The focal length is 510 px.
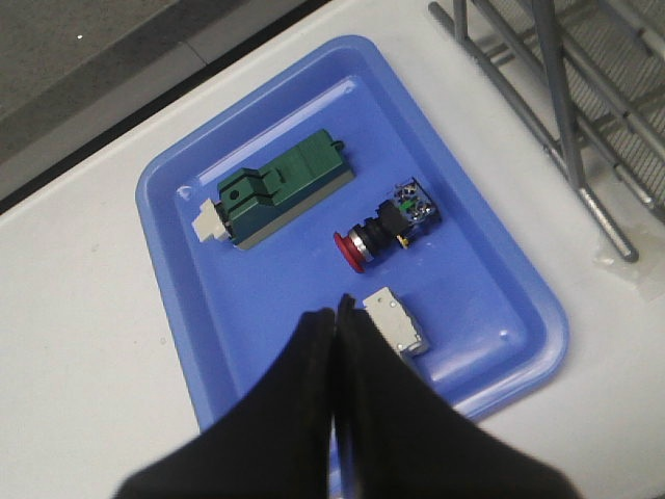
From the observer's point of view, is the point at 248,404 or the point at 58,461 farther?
the point at 58,461

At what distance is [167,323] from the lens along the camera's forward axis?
0.443m

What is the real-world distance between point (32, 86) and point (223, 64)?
0.569 feet

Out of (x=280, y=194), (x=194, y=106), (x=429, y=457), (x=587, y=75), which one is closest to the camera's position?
(x=429, y=457)

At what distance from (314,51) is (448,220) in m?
0.196

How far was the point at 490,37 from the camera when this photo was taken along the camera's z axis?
0.425 m

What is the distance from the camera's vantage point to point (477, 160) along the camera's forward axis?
0.399m

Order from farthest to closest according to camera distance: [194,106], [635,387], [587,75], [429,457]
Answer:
[194,106] → [635,387] → [587,75] → [429,457]

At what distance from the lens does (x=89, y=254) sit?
49.8cm

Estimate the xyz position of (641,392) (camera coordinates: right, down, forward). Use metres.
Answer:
(0.182, 0.098, 0.304)

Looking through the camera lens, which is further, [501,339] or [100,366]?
[100,366]

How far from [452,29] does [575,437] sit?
0.328 meters

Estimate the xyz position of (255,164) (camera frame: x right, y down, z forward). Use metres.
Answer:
(-0.072, -0.057, 0.471)

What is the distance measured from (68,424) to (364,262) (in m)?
0.296

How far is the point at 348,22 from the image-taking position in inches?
19.50

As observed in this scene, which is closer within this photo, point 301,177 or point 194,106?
point 301,177

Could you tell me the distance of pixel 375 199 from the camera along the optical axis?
412 mm

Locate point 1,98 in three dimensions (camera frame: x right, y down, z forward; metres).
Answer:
(-0.303, -0.117, 0.468)

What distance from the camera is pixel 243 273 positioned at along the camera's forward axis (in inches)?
16.91

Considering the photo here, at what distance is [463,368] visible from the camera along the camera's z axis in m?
0.340

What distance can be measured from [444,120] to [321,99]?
0.377ft

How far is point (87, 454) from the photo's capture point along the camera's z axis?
1.407ft

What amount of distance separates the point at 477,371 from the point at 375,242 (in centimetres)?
11.0
